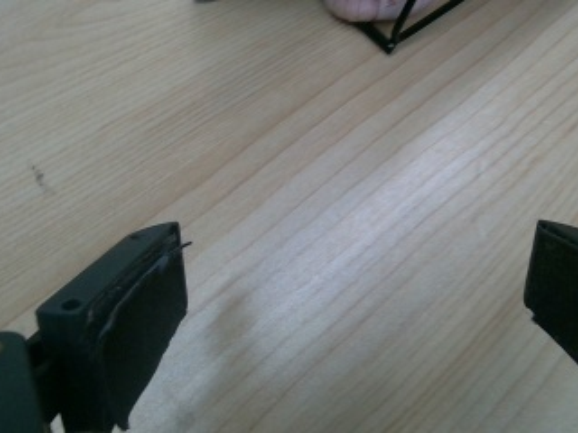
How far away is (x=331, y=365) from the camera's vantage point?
11.9cm

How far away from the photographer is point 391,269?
5.06 inches

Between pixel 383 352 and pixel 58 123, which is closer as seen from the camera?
pixel 383 352

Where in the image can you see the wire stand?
(392, 38)

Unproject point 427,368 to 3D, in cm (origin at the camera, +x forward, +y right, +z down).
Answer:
(11.7, 4.2, 4.7)

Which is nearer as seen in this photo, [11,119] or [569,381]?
[569,381]

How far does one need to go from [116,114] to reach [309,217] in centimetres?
8.8

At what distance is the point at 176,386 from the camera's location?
0.396 feet

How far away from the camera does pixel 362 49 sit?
0.162 m

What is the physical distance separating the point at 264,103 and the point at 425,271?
8.8 centimetres

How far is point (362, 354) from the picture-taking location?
120 millimetres

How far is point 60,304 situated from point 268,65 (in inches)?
5.02

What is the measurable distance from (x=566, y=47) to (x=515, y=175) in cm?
6.8

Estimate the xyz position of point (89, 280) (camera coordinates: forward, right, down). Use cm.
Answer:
(7.0, -3.5, 1.1)

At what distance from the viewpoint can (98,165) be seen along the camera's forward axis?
0.150 metres

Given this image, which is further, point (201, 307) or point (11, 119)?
point (11, 119)

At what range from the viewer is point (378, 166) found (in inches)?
5.60

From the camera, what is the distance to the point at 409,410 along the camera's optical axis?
0.372ft
